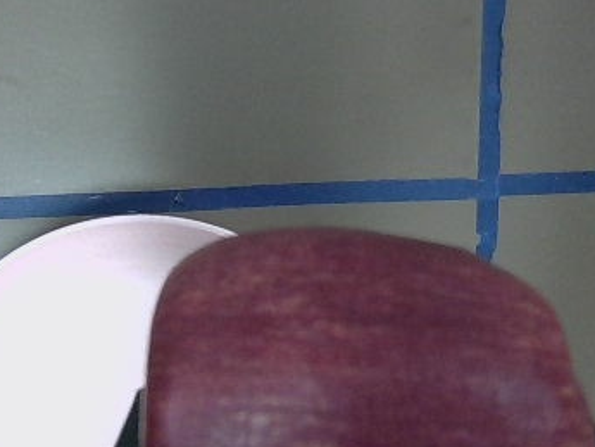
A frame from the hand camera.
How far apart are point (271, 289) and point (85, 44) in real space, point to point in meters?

About 0.245m

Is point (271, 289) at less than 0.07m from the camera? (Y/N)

N

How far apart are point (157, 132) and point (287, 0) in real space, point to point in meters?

About 0.079m

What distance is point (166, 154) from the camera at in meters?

About 0.356m

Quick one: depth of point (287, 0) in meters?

About 0.345m

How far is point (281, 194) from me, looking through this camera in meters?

About 0.362m

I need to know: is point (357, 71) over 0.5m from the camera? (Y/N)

N

